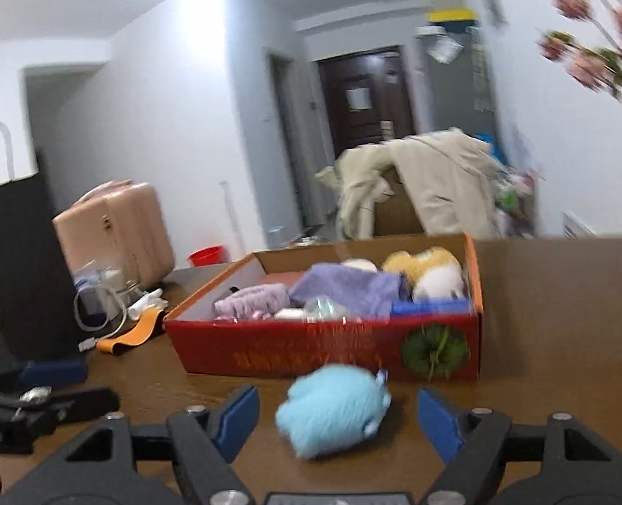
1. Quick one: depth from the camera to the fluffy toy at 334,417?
24.5 centimetres
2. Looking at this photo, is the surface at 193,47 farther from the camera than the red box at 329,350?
yes
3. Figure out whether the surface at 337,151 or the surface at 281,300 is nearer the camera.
the surface at 281,300
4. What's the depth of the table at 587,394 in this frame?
22.4 centimetres
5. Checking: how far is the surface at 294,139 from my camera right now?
396.3 centimetres
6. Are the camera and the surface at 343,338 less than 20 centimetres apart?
no
